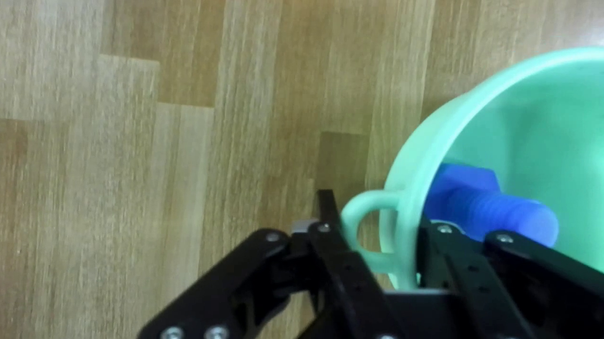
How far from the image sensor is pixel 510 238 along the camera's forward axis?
0.119 meters

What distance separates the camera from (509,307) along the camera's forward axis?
3.14 inches

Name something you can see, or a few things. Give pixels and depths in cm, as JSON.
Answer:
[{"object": "small loop handle", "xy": [350, 218], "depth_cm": 14.6}]

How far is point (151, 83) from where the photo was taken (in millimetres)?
173

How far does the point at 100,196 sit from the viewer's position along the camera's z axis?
17.3cm

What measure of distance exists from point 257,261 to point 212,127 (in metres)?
0.094

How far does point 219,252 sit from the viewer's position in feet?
0.608

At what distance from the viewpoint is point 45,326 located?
173 mm

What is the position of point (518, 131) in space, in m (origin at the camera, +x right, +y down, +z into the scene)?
(0.120, -0.021, 0.194)

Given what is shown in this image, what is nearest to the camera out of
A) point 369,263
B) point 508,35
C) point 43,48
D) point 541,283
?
point 541,283

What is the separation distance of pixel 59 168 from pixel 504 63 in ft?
0.798

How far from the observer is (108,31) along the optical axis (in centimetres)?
16.8

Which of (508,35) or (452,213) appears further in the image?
(508,35)

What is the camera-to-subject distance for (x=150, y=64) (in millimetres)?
172

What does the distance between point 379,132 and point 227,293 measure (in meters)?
0.130

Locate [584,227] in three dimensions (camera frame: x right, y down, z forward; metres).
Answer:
(0.154, 0.032, 0.190)

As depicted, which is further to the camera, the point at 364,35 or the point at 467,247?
the point at 364,35

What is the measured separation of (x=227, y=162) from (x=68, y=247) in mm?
88
